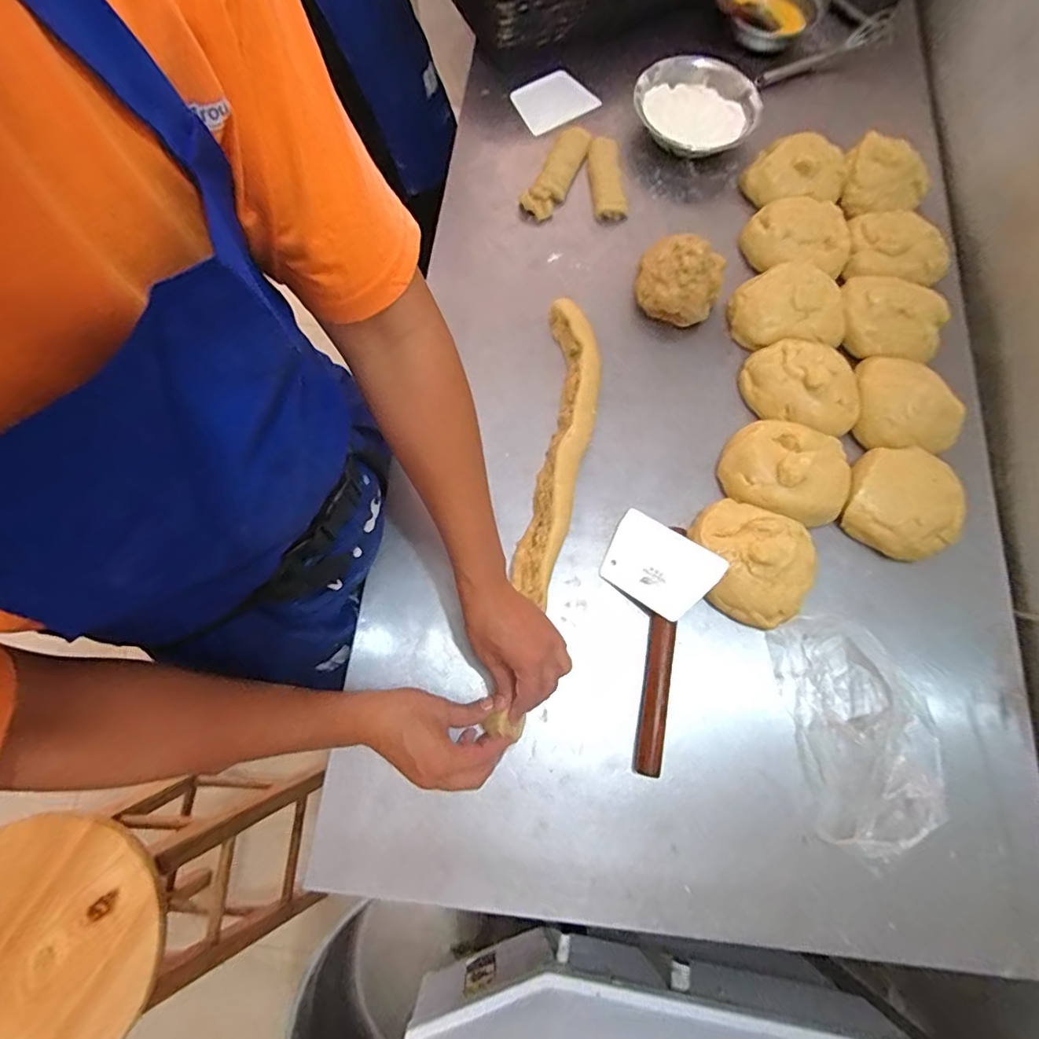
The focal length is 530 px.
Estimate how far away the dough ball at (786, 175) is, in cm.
80.8
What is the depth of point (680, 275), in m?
0.695
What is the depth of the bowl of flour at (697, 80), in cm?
83.5
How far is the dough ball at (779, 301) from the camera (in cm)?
73.7
